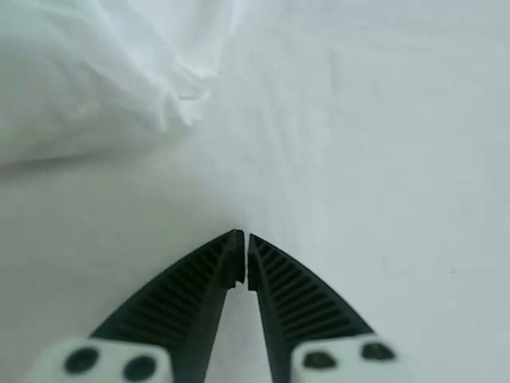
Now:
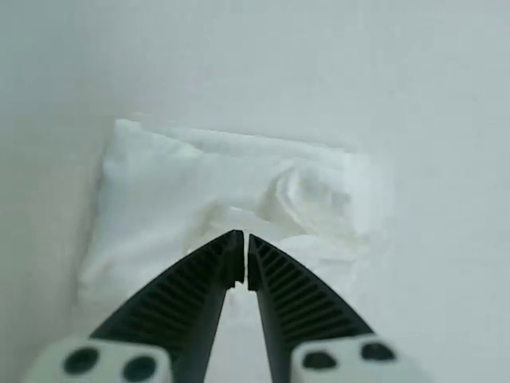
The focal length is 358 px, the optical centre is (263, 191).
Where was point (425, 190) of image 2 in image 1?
out of view
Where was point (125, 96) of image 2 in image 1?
out of view
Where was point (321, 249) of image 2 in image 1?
[180, 13]
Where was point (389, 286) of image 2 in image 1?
[318, 82]
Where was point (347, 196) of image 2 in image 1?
out of view
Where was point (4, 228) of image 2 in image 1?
out of view
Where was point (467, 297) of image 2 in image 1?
[459, 91]
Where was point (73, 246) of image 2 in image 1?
out of view
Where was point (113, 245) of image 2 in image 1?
out of view
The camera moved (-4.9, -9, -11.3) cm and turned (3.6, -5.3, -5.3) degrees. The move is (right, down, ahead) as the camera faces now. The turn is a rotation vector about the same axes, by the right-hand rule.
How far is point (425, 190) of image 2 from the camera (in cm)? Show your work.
Same point in image 1: out of view, so can't triangulate
Depth ≈ 23.6 cm
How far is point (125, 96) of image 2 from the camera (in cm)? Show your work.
Same point in image 1: out of view, so can't triangulate
Depth ≈ 23.6 cm
